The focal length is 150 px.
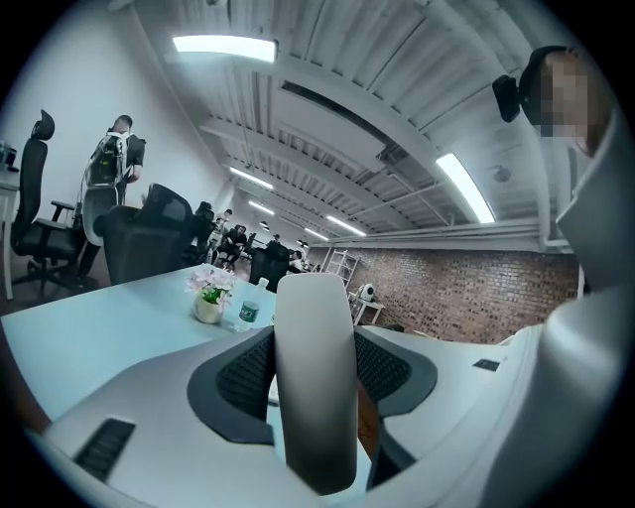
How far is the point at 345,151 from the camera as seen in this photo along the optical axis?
181.6 cm

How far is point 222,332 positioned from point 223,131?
3417mm

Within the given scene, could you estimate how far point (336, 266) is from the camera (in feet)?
18.841

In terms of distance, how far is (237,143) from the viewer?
2785 millimetres

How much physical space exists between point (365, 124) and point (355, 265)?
4.683 meters

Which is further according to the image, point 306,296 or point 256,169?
point 256,169

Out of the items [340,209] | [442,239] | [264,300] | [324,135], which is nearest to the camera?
[264,300]

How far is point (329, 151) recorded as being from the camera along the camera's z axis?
1.949 meters

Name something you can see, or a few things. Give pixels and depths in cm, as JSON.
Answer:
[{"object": "handset", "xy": [316, 382], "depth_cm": 7.4}]

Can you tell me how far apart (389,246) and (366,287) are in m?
1.464

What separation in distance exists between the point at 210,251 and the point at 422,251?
16.143 feet

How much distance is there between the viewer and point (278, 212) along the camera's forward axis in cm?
501.2

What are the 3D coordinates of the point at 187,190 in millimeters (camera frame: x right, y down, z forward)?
(-2844, -1364, 2534)

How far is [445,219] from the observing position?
7.646 feet

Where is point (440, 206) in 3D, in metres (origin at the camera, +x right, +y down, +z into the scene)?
(2.340, -0.882, 2.315)

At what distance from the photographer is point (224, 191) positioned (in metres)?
4.199

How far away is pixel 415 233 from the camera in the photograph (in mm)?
3109

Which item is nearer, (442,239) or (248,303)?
(248,303)
